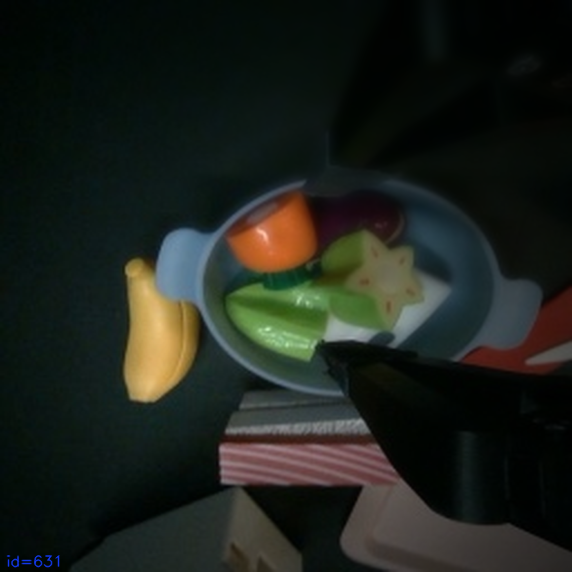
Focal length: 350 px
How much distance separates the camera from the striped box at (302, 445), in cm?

18.7

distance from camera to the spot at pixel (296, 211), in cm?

16.5

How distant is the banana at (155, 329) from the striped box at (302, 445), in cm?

9.1

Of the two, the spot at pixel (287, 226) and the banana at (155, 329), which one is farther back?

banana at (155, 329)

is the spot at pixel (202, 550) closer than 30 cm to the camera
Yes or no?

Yes.

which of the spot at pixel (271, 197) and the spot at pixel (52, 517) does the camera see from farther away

spot at pixel (52, 517)

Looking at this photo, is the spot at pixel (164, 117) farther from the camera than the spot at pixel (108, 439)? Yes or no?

No.

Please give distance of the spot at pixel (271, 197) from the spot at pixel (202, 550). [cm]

21.3

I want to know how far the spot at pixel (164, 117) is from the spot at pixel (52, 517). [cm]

31.1

